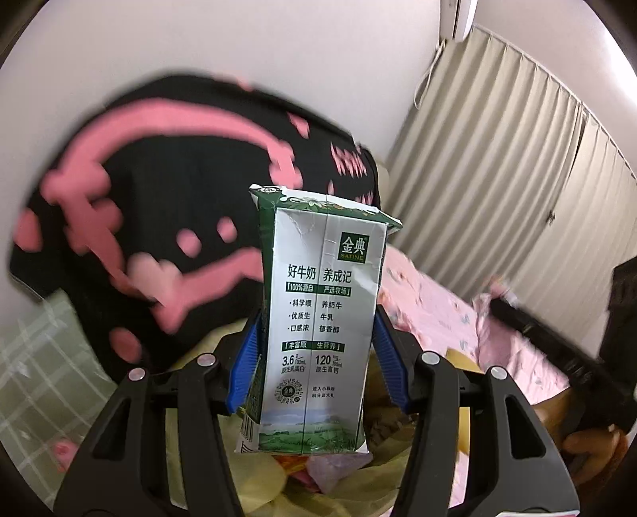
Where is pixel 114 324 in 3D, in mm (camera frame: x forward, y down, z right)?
(180, 71, -210)

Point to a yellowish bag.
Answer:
[359, 486]

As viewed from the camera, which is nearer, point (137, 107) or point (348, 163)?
point (137, 107)

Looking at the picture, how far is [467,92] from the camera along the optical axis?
1283mm

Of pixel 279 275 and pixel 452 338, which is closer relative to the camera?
pixel 279 275

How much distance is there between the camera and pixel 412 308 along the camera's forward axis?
3.422ft

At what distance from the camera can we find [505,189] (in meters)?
1.416

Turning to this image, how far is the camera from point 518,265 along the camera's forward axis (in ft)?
4.989

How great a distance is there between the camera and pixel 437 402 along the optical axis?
2.19 inches

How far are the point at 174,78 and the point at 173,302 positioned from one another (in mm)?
229

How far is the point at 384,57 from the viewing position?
2.030 feet

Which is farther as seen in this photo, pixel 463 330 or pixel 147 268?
pixel 463 330

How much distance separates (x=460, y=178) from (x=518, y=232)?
671 mm

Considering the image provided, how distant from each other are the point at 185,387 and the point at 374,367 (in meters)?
0.224

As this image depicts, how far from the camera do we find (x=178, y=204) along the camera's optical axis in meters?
0.183

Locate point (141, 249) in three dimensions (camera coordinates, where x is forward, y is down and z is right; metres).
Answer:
(0.157, -0.005, -0.139)

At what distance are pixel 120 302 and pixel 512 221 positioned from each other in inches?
85.95

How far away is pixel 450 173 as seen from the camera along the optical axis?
1.578 metres
